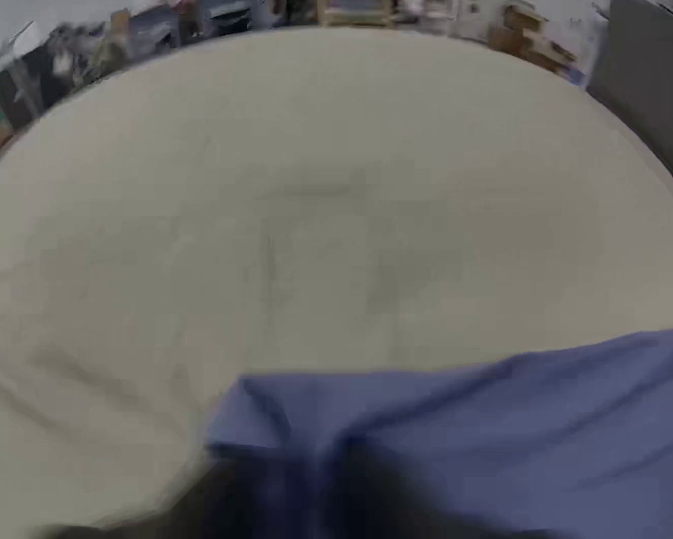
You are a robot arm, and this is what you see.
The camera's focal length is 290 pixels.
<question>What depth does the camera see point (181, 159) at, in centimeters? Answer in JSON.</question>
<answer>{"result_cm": 24.3}</answer>
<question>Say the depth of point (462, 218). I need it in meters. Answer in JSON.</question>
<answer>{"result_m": 0.199}</answer>
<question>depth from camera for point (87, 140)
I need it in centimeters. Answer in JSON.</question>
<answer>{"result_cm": 31.6}</answer>
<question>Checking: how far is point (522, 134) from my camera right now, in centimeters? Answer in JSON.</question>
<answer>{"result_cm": 30.6}</answer>
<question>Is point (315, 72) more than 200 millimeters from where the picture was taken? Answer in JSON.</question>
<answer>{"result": true}</answer>
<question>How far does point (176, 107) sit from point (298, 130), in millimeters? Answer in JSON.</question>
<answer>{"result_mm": 218}</answer>
